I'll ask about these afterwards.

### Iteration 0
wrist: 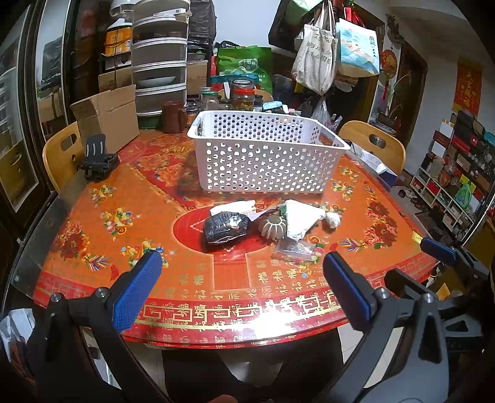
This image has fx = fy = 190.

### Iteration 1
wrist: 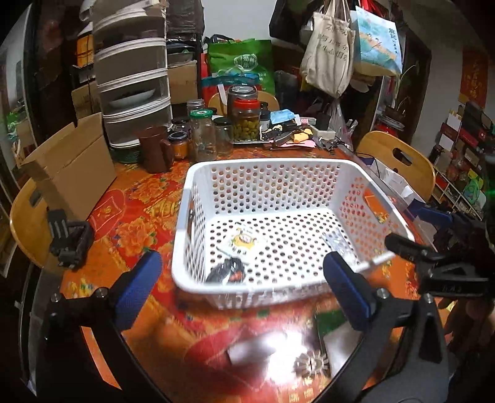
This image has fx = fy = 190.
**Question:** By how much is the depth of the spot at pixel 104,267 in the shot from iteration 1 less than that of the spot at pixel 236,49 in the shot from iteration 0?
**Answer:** 72.9cm

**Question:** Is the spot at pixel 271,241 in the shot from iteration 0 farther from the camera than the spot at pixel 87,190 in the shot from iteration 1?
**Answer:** no

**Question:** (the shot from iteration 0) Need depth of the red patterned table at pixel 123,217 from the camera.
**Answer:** 30.8cm

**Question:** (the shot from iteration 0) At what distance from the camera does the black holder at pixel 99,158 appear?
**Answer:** 37.9cm

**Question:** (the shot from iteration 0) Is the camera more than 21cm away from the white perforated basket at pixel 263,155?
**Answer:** yes

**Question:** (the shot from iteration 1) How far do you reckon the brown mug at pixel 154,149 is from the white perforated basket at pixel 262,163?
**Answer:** 30.7cm

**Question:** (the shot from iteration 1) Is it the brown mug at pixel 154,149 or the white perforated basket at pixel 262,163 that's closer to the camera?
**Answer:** the white perforated basket

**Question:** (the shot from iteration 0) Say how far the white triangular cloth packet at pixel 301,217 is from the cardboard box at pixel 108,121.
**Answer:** 56.8cm

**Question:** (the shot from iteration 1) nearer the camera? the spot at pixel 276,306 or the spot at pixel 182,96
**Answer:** the spot at pixel 276,306

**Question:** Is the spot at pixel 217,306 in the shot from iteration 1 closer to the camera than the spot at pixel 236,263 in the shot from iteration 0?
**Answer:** yes

